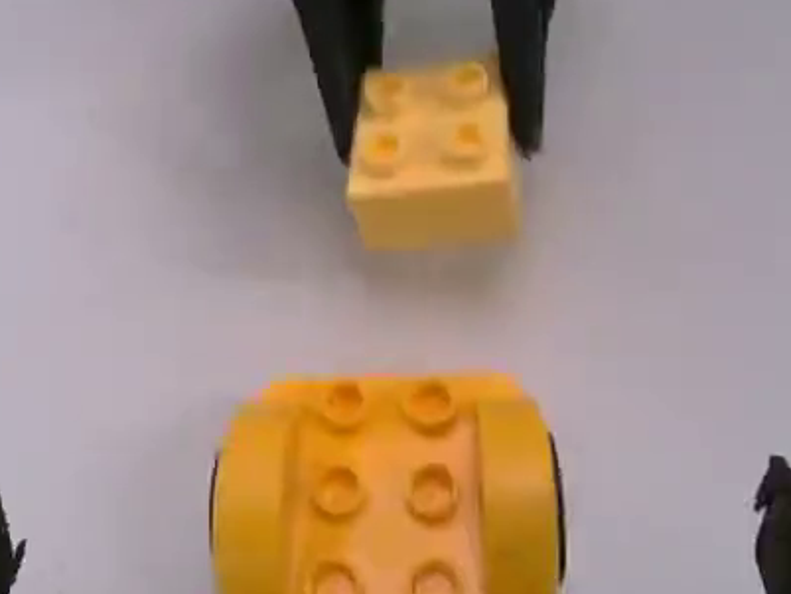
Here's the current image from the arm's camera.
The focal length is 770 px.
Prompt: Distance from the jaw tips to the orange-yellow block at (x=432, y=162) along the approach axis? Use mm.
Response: Around 71 mm forward.

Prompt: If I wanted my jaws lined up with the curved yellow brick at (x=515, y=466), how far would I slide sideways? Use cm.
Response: Best guess: 2.1 cm to the right.

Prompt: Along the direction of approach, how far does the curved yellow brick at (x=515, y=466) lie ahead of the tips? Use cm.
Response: Roughly 2.4 cm ahead of the tips.

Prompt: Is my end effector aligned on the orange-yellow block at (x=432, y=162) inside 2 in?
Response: yes

